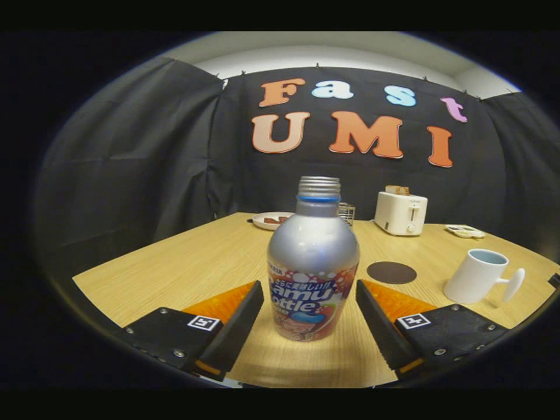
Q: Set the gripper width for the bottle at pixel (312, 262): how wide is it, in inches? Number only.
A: 2.5
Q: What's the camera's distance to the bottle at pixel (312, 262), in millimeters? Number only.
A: 114
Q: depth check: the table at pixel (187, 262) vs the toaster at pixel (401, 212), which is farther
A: toaster
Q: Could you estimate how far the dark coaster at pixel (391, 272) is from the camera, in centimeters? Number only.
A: 30.9
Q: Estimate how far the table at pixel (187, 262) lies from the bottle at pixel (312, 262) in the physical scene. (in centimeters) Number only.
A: 30.8
